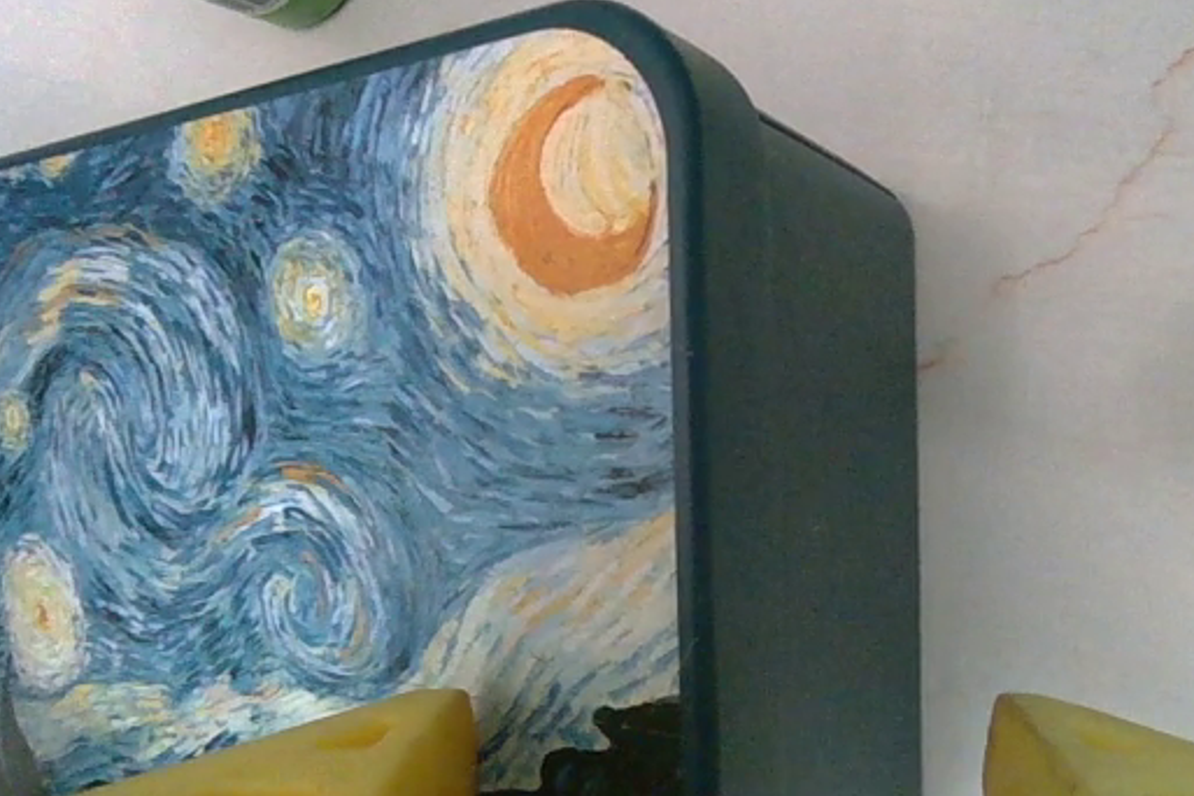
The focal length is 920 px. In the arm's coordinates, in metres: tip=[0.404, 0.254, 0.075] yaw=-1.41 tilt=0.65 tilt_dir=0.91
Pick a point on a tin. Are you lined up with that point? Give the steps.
Tin: at (333, 387)
Going straight down, the gripper lands at: (734, 736)
Offset right in the picture: about -0.043 m
Offset up in the picture: about 0.036 m
Picture right, in the arm's axes = (cos(yaw), sin(yaw)) = (cos(-1.41), sin(-1.41)) = (0.160, -0.987)
Picture up, in the arm's axes = (-sin(yaw), cos(yaw)) = (0.987, 0.160)
Move = offset right * picture right + offset up * picture up = -0.043 * (0.160, -0.987) + 0.036 * (0.987, 0.160) = (0.029, 0.048) m
New position = tip + move = (0.404, 0.254) + (0.029, 0.048) = (0.433, 0.302) m
Distance to move = sqrt(0.029^2 + 0.048^2) = 0.056 m
Lined up (within 0.02 m)? 0.056 >= 0.02, so no
